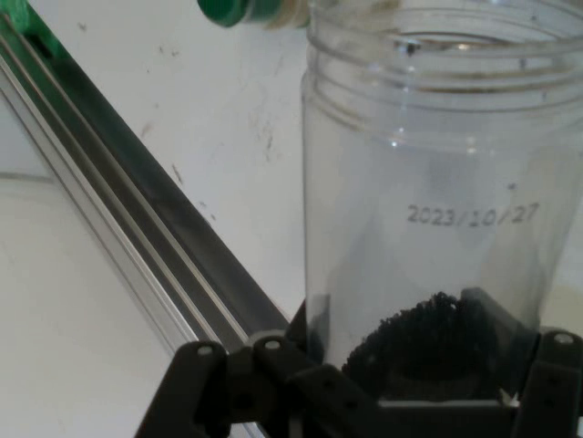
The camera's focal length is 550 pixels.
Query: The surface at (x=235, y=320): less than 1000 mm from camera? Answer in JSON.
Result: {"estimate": true}
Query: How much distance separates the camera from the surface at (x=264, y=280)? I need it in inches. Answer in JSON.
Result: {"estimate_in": 16.8}
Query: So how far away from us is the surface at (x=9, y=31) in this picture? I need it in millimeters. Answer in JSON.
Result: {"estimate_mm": 807}
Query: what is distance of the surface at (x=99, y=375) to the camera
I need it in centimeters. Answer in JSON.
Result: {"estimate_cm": 56.3}
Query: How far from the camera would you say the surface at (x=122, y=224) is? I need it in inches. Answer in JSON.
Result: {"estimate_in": 24.2}
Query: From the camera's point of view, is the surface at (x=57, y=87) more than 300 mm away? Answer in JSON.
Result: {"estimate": true}
